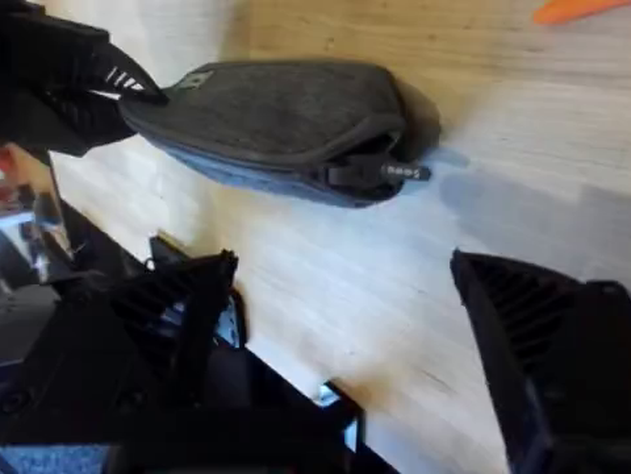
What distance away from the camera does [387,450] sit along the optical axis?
0.389 meters

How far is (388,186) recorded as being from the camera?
0.847ft

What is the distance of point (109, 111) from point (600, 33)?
0.313 metres

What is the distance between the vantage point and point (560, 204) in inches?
8.82

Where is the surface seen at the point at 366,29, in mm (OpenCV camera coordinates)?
(30, -124, 284)

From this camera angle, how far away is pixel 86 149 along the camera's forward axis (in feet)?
1.165

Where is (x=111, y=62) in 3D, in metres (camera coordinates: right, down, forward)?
(-0.141, -0.121, 0.339)

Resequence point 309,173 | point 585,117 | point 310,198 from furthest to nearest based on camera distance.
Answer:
point 310,198 → point 309,173 → point 585,117

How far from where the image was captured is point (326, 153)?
241mm

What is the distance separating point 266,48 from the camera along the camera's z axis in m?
0.360

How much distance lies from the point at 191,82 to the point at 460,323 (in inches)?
10.06

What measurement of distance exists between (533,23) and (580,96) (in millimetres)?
40

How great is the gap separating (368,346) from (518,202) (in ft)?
0.573

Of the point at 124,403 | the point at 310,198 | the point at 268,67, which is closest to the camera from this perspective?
the point at 124,403

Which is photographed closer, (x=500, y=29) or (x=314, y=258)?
(x=500, y=29)

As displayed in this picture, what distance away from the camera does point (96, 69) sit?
33.8cm

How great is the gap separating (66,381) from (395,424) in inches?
11.88

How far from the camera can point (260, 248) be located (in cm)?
44.8

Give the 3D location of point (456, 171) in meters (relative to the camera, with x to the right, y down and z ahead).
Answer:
(0.079, -0.036, 0.264)

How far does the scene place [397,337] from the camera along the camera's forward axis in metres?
0.339

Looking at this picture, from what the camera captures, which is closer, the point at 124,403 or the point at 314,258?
the point at 124,403

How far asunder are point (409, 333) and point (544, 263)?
0.384 feet

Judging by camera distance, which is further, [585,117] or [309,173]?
[309,173]
